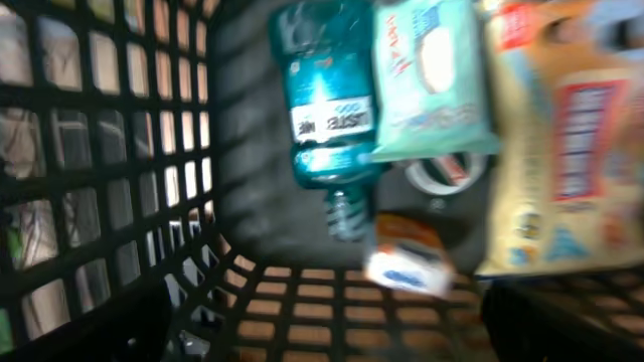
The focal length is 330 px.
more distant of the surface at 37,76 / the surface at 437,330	the surface at 437,330
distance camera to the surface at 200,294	22.9 cm
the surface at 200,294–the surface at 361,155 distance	15.0 cm
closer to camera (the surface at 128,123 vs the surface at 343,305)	the surface at 128,123
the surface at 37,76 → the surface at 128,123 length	4.8 cm
